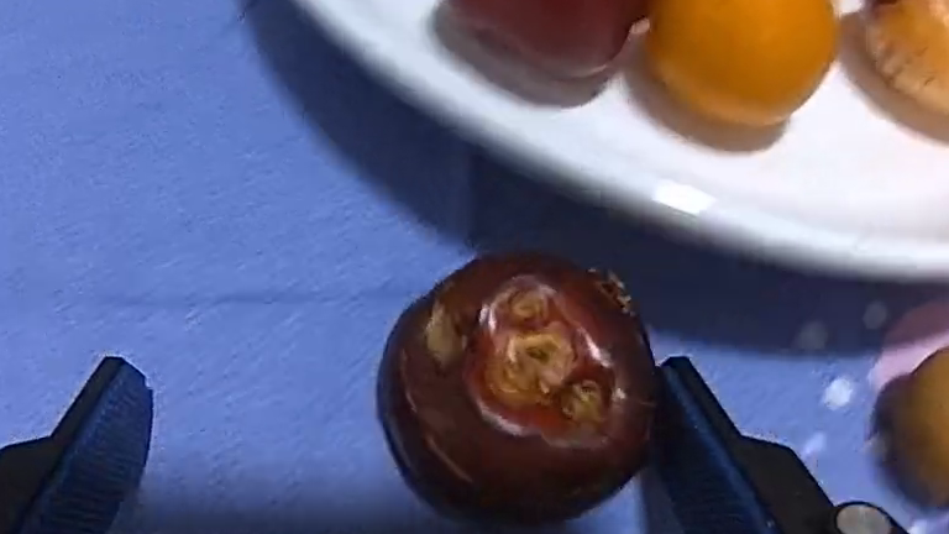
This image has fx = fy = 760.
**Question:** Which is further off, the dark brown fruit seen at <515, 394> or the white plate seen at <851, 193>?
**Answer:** I think the white plate.

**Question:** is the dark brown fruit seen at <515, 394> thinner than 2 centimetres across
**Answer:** No.

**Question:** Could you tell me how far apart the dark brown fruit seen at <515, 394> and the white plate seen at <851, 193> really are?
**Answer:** Close to 0.09 metres.

